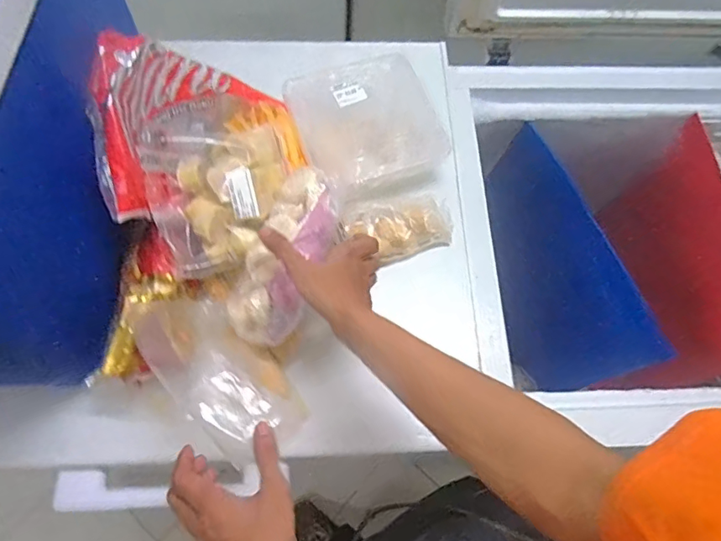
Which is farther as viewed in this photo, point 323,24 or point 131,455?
point 323,24

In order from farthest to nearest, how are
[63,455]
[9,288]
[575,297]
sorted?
[575,297] > [63,455] > [9,288]

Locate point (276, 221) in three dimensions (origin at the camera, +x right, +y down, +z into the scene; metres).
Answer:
(-0.097, -0.057, 0.584)

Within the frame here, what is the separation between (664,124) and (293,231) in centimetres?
83.1

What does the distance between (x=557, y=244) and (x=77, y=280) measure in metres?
0.77

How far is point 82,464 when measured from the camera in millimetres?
617

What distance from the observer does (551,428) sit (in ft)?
1.29

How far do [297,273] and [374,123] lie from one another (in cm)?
31.9

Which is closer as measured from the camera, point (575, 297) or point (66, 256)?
point (66, 256)

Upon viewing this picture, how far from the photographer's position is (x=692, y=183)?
95.8 cm

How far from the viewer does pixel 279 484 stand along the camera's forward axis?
45.2cm

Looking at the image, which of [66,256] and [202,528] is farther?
[66,256]

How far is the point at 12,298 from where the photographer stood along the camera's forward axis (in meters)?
0.55

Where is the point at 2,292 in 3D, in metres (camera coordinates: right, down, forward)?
(-0.387, 0.024, 0.546)

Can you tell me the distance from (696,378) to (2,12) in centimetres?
113.4

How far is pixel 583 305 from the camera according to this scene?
2.942ft

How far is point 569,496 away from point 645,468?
0.07 m

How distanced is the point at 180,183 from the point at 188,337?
18.9cm

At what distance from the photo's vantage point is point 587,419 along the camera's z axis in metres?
0.75

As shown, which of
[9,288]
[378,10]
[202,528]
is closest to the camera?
[202,528]

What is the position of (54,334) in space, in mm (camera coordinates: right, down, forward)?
(-359, 75, 592)

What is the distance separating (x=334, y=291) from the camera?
492 millimetres

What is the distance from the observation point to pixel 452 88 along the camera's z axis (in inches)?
33.79
